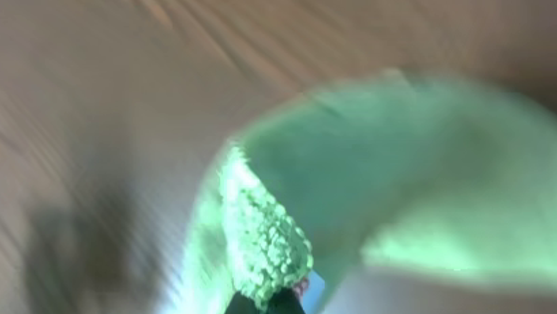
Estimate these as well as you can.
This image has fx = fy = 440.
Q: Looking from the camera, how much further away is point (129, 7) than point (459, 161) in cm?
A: 11.7 centimeters
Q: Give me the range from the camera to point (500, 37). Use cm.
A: 28.9 centimeters
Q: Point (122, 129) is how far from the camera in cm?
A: 37.8 centimeters
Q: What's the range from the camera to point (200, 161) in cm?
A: 34.9 centimeters
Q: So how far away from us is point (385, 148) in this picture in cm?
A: 29.0 centimeters
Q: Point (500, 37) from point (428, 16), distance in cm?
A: 4.7 centimeters
